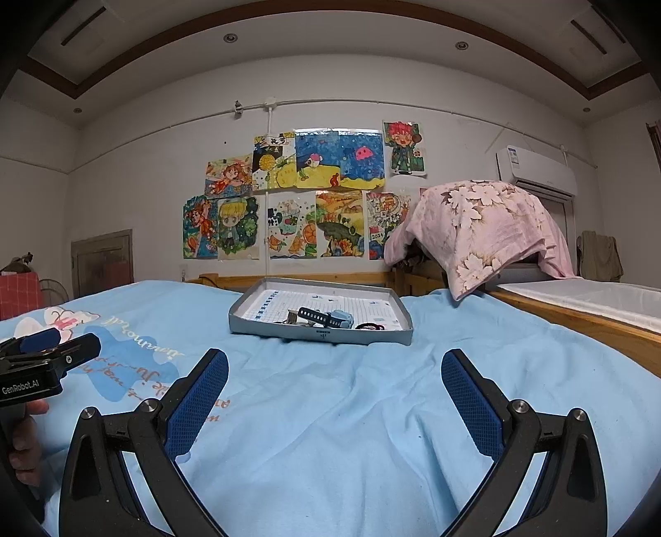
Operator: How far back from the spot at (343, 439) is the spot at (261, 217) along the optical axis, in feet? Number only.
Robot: 3.8
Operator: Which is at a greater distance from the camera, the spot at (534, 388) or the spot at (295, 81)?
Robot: spot at (295, 81)
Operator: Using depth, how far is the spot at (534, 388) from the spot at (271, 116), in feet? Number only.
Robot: 5.5
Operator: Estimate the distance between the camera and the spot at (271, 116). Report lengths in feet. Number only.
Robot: 4.2
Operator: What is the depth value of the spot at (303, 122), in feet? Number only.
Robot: 4.2
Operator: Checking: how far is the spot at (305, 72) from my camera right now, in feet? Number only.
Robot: 4.1
